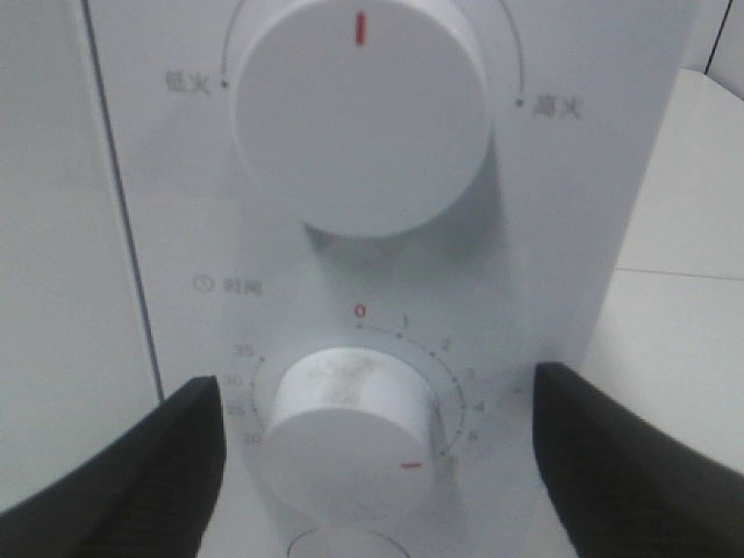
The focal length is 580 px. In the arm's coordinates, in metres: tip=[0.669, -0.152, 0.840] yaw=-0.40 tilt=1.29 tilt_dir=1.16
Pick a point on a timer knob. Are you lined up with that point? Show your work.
Timer knob: at (350, 431)
Spot straight below the gripper: (373, 408)
Offset right in the picture ~ -0.005 m
Offset up in the picture ~ -0.007 m
Picture right, in the arm's axes = (cos(yaw), sin(yaw)) = (cos(-0.40), sin(-0.40)) = (0.921, -0.389)
Picture up, in the arm's axes = (-sin(yaw), cos(yaw)) = (0.389, 0.921)
Move = offset right * picture right + offset up * picture up = -0.005 * (0.921, -0.389) + (-0.007) * (0.389, 0.921) = (-0.007, -0.005) m
New position = tip + move = (0.669, -0.152) + (-0.007, -0.005) = (0.662, -0.157) m
Distance to move = sqrt((-0.007)**2 + (-0.005)**2) = 0.009 m
Lined up (within 0.02 m)? 0.009 < 0.02, so yes
